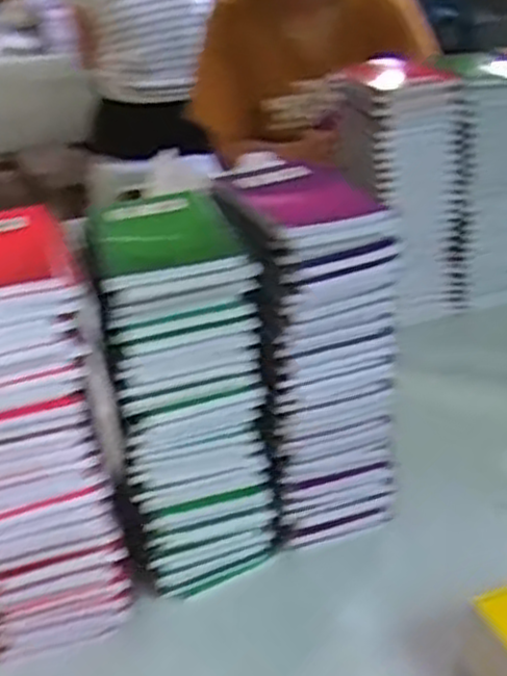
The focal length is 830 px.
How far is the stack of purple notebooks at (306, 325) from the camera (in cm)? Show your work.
Endpoints: (270, 152), (345, 536)
Real size ≈ 30.8 cm
Apparent size = sqrt((345 - 270)^2 + (536 - 152)^2) = 391 px
Distance = focal length * real size / apparent size = 830 * 30.8 / 391 = 65.4 cm
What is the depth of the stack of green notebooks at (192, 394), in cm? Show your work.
Endpoints: (160, 196), (226, 582)
Real size ≈ 28.6 cm
Apparent size = sqrt((226 - 160)^2 + (582 - 196)^2) = 392 px
Distance = focal length * real size / apparent size = 830 * 28.6 / 392 = 60.6 cm
